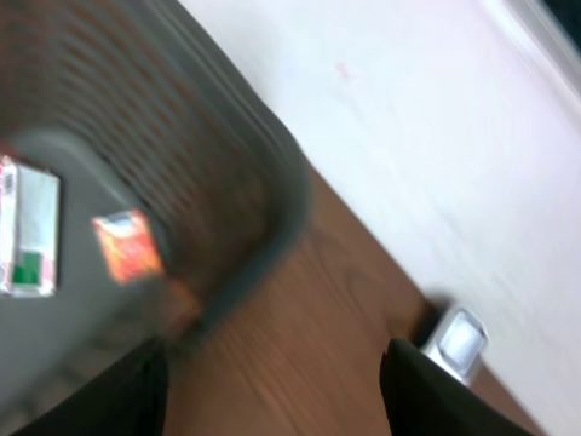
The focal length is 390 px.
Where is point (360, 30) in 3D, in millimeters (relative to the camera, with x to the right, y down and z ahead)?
(91, -247, 521)

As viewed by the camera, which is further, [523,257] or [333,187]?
[333,187]

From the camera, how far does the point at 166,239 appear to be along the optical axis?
18.40 inches

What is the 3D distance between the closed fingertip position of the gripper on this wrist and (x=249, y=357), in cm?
46.8

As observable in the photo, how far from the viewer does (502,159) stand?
20.16 inches

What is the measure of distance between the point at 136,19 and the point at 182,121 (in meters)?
0.093

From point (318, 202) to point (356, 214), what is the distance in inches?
2.90

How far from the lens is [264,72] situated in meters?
0.644

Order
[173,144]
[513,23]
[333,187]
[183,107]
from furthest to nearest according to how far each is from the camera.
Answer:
1. [333,187]
2. [513,23]
3. [173,144]
4. [183,107]

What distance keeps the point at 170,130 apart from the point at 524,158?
1.394 feet

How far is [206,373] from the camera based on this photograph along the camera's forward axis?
49.6 cm

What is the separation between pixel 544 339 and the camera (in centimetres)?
63.5

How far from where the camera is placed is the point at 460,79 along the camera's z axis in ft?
1.598

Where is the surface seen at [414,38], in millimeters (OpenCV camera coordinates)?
(152, -222, 490)

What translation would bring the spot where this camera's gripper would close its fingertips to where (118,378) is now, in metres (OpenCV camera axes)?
(-0.027, -0.004, -0.024)

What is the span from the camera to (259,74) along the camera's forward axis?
2.138 ft

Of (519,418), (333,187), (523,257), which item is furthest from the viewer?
(519,418)

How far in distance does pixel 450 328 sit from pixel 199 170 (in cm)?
50.5

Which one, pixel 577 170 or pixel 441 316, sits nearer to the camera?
pixel 577 170

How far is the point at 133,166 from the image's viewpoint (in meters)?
0.454

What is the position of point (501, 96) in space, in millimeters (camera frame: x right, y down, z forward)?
(249, -144, 473)

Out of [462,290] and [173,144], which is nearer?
[173,144]

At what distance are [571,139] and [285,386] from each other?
18.51 inches

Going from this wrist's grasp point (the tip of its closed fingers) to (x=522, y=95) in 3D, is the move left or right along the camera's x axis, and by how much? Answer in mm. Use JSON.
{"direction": "right", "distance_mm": 271}

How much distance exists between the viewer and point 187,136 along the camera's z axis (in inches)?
14.86

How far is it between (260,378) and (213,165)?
311mm

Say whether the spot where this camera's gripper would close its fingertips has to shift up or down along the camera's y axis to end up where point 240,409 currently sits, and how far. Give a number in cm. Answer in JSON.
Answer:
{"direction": "down", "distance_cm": 21.4}
